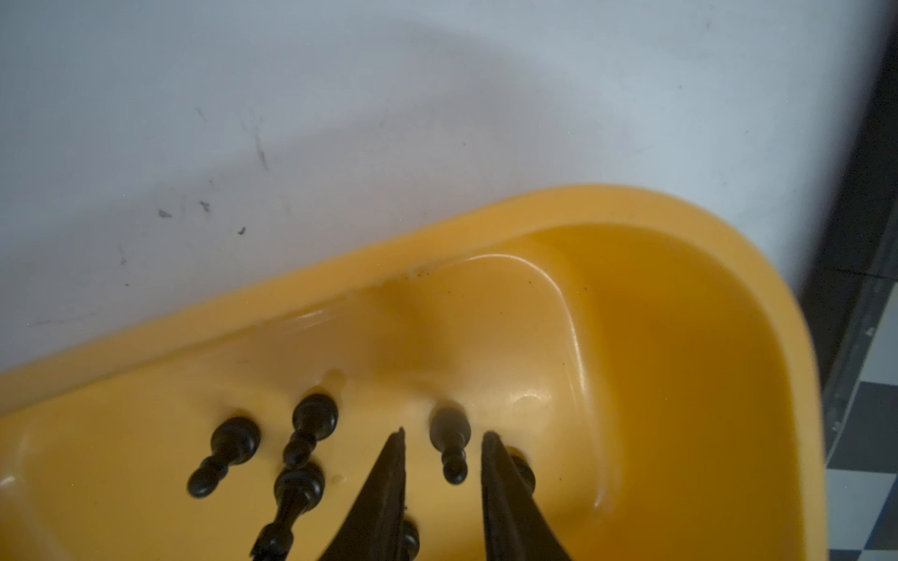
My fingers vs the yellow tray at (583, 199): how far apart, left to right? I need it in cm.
Right 2.2 cm

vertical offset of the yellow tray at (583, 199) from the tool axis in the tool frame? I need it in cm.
Up 7.5 cm

